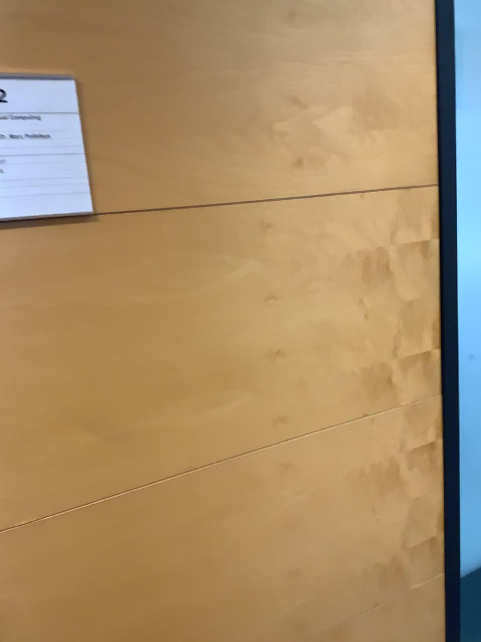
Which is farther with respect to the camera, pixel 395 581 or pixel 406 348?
pixel 395 581

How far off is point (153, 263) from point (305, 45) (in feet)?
1.69

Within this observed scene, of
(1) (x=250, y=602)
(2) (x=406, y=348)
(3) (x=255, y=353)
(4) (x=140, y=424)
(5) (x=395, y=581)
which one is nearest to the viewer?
(4) (x=140, y=424)

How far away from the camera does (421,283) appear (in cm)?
125

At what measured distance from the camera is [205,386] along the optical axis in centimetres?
103

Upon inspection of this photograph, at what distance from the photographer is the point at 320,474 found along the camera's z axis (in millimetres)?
1181

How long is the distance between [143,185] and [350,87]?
0.49 metres

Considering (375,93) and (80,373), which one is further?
(375,93)

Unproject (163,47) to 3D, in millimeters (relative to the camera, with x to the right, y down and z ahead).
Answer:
(-130, -450, 901)

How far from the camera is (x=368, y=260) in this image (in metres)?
1.16

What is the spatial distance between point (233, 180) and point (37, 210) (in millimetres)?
354

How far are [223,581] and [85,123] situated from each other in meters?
0.92

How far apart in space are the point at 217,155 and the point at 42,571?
0.80 metres

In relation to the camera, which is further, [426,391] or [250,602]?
[426,391]

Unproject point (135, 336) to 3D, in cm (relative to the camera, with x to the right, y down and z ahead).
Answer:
(-19, 4, 95)

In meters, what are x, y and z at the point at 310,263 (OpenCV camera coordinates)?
(0.15, -0.10, 1.10)

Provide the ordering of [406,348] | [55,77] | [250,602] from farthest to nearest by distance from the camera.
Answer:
[406,348], [250,602], [55,77]

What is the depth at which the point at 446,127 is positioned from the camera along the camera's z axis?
47.2 inches

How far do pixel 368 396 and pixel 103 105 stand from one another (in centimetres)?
82

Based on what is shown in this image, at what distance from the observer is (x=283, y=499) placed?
1.14 m

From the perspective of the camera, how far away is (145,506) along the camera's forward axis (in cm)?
100

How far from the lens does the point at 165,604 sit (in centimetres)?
105

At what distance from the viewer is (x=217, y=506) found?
1.07 metres
